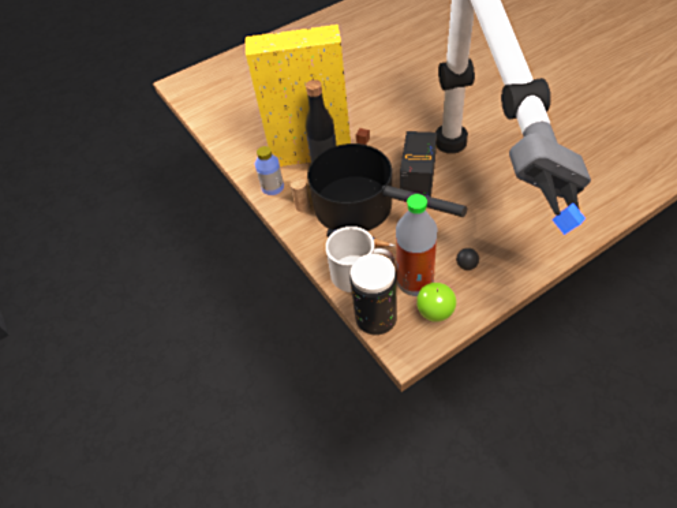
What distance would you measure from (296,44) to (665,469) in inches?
56.92

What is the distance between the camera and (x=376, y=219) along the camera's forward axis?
116.2 cm

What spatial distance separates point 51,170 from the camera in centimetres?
256.0

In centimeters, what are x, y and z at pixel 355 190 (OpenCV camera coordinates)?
(3.7, -13.7, 124.8)

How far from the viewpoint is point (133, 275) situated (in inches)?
84.65

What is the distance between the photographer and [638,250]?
6.592 feet

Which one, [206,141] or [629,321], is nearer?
[206,141]

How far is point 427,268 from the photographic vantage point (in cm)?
101.3

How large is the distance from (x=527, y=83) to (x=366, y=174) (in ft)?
1.433

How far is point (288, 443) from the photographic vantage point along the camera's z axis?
170.4 cm

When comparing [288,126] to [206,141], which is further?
[206,141]

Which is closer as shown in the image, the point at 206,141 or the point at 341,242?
the point at 341,242

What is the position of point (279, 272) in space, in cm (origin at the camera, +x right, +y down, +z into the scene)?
(-21.4, 6.6, 209.5)

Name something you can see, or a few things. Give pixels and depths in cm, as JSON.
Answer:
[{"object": "mug", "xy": [348, 251], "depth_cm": 112.8}, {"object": "jar", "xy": [374, 294], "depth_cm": 92.8}, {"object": "bottle", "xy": [415, 247], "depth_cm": 96.0}, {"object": "box", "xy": [418, 163], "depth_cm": 117.7}]

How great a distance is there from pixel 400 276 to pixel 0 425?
4.879 feet

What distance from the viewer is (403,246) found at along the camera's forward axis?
0.972m

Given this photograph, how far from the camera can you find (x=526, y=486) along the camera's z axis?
1568mm

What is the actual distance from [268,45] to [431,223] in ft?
1.557
